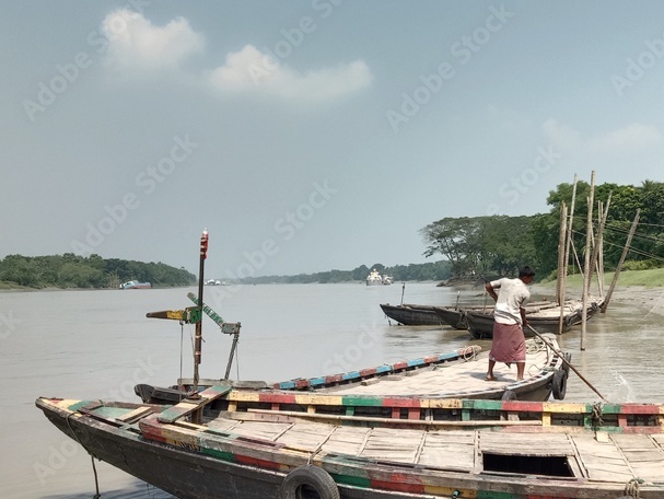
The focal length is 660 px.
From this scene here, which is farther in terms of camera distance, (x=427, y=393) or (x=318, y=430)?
(x=427, y=393)

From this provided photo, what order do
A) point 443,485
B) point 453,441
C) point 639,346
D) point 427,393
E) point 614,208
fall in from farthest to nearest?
1. point 614,208
2. point 639,346
3. point 427,393
4. point 453,441
5. point 443,485

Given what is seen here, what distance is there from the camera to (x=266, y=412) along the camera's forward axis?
22.0 feet

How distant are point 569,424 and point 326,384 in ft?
11.2

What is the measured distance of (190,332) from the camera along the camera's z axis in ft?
101

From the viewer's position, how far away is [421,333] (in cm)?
2727

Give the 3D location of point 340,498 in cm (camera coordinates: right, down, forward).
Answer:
(7, 199, 519)

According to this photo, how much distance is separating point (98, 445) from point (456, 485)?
3598mm

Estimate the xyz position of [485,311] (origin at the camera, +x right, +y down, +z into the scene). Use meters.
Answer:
(5.43, 2.21, 23.08)

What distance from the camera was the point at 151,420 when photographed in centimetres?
627

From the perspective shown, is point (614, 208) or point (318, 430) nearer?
point (318, 430)

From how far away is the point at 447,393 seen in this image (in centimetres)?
754

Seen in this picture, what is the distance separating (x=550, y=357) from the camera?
9684 millimetres

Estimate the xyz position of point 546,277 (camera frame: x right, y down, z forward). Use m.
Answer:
(23.17, 3.08, 70.21)

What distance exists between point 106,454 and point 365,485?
9.29 feet

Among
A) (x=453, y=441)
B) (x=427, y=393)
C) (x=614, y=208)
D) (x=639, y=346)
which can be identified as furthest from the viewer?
(x=614, y=208)

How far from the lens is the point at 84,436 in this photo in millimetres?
6531

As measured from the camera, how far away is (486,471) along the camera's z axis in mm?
5211

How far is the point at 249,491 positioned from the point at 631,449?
3283 mm

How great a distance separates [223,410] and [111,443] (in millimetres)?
1120

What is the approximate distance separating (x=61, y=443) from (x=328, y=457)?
20.8ft

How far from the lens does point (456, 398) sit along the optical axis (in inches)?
262

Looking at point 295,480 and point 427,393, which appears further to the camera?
point 427,393
